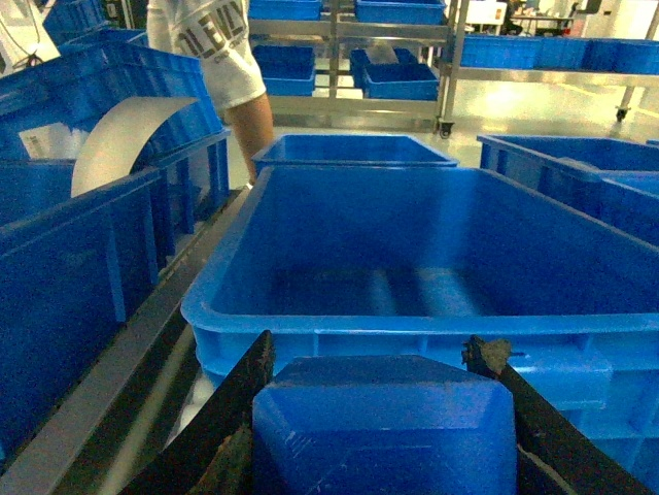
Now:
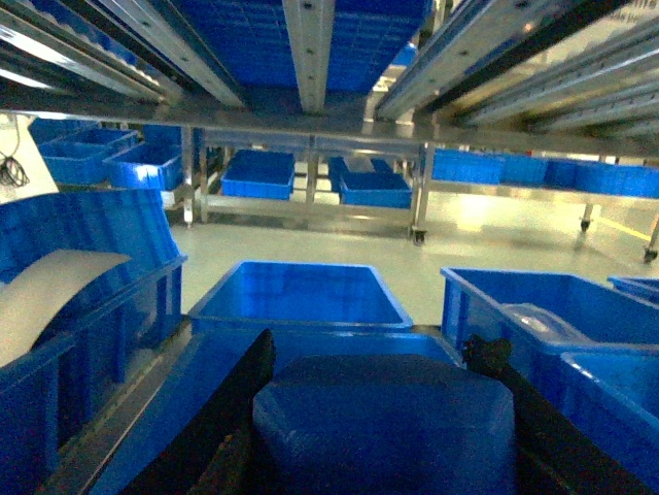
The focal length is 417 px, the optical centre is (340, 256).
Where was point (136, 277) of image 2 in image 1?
[193, 138]
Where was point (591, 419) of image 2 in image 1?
[627, 226]
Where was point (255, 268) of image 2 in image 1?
[296, 141]
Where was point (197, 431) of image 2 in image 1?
on the gripper
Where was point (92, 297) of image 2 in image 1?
[163, 146]
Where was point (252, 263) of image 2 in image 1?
[292, 136]
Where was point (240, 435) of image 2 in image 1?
on the gripper
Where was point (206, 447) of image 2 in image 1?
on the gripper
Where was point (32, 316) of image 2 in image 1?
[124, 147]
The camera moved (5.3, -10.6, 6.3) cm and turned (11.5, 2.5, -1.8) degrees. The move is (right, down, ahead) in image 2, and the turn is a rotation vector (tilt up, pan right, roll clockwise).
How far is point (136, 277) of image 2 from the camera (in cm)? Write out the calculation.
Match in image 1: (193, 138)
Lens distortion: small
Without the rotation = (193, 138) rotated by (-11.5, -2.5, 1.8) degrees = (180, 219)
Parallax in y = 219 - 277 = -58 px
Pixels from centre = 219 - 256 = -37 px
Depth = (focal length · move down - pixels from centre · move ahead) / parallax = (417 · (-10.6) - (-37) · 6.3) / (-58) = (-4420.2 - (-233.1)) / (-58) = -4187.1 / (-58) = 72.2 cm
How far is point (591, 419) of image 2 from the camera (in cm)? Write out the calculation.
Match in image 1: (627, 226)
Lens distortion: small
Without the rotation = (627, 226) rotated by (-11.5, -2.5, 1.8) degrees = (602, 318)
Parallax in y = 318 - 419 = -101 px
Pixels from centre = 318 - 256 = 62 px
Depth = (focal length · move down - pixels from centre · move ahead) / parallax = (417 · (-10.6) - 62 · 6.3) / (-101) = (-4420.2 - 390.6) / (-101) = -4810.8 / (-101) = 47.6 cm
